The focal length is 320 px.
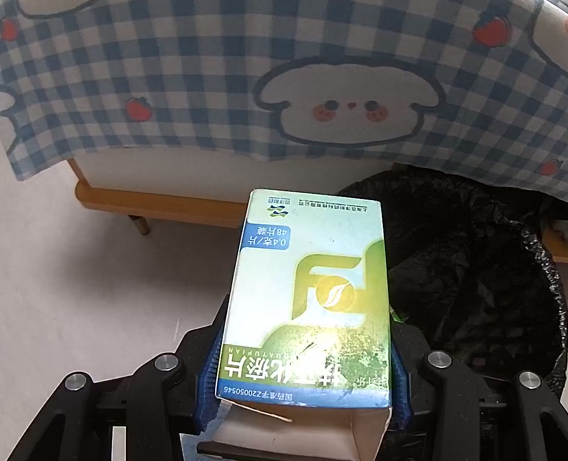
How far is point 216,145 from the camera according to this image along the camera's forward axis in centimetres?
24.6

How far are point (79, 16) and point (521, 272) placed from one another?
0.443m

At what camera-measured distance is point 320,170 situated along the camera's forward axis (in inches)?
11.63

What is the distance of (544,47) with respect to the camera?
124mm

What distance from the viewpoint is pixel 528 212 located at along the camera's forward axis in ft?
1.104

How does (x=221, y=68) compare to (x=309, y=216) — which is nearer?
(x=309, y=216)

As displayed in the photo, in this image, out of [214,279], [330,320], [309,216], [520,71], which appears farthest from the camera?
[214,279]

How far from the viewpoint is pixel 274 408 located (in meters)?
0.078

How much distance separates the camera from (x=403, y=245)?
348mm

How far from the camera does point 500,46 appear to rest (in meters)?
0.136

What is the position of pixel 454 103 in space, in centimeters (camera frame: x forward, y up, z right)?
(18.5, 8.8, 11.8)

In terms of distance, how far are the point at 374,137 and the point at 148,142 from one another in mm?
186

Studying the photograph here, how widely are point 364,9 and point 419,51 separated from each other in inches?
1.71

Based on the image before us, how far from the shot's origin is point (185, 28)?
0.157 m

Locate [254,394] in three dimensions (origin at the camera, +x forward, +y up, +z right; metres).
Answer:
(0.077, -0.044, -0.008)

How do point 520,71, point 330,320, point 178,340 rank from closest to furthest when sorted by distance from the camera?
point 330,320, point 520,71, point 178,340

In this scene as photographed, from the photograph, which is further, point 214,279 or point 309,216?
point 214,279

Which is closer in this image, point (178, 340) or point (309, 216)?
point (309, 216)

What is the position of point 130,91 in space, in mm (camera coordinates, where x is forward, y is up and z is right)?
(200, 102, -115)

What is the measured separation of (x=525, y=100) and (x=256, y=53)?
0.621ft

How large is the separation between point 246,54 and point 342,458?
0.672ft

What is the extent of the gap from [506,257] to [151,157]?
15.47 inches

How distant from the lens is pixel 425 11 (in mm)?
131
